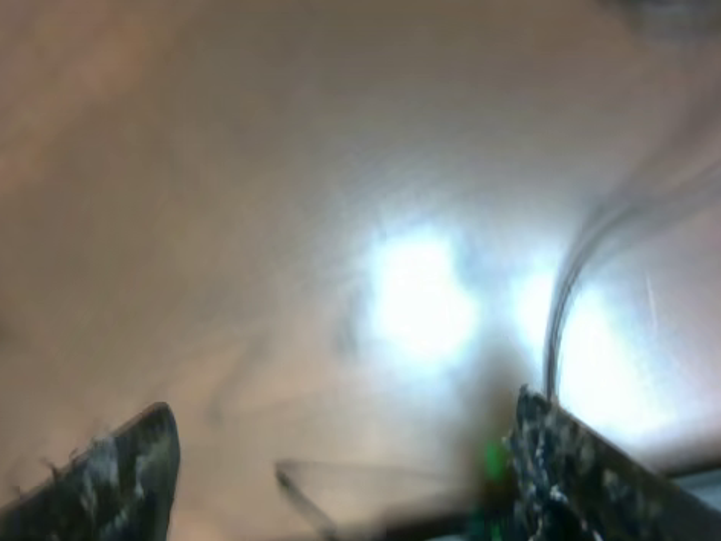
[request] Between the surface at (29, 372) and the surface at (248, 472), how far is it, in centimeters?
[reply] 20.8 cm
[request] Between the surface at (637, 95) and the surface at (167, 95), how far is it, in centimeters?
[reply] 23.9 cm
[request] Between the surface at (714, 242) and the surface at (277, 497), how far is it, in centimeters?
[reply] 37.2 cm
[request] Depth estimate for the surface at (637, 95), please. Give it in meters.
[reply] 0.234 m
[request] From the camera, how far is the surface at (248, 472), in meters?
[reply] 0.420 m
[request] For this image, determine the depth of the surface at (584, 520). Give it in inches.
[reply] 2.9 in
